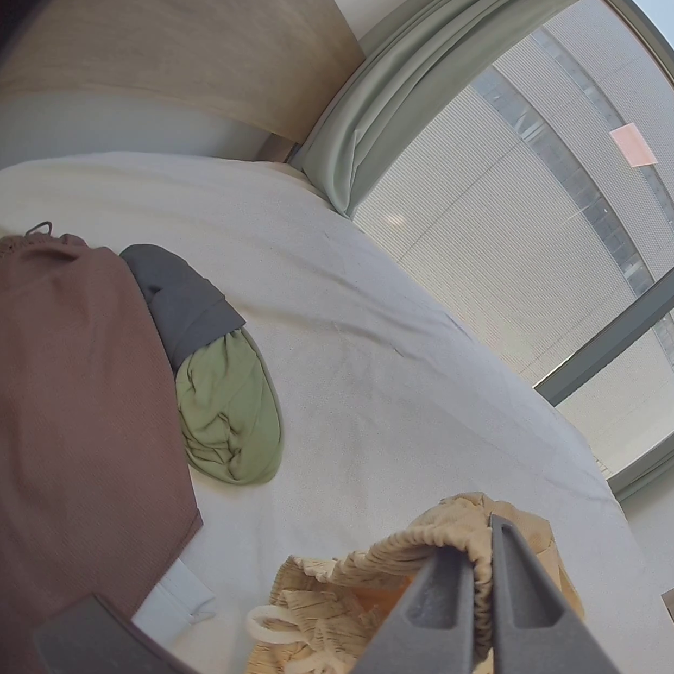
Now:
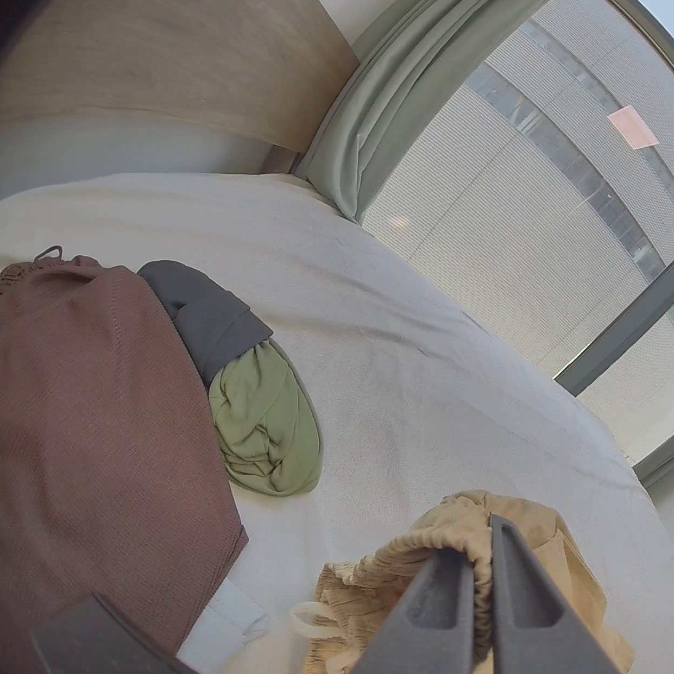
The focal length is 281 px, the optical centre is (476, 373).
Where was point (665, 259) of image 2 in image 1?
[654, 276]
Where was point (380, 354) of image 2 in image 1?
[353, 352]
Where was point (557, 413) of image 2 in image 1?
[533, 422]
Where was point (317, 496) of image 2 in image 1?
[274, 487]
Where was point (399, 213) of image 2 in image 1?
[393, 211]
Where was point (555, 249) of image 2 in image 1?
[544, 258]
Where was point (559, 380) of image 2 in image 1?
[538, 389]
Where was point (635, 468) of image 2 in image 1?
[610, 481]
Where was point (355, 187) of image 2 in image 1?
[349, 181]
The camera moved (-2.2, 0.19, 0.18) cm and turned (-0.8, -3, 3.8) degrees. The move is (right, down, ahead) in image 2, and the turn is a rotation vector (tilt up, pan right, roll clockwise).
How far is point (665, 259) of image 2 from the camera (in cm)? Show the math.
In image 1: (654, 276)
Lens distortion: too large to triangulate
Depth ≈ 125.5 cm
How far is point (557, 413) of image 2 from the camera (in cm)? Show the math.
In image 1: (533, 422)
Lens distortion: small
Without the rotation = (533, 422) rotated by (0.8, 3, -3.8) degrees = (551, 414)
Shift in x = 551 - 557 = -6 px, too small to triangulate
Depth ≈ 95.3 cm
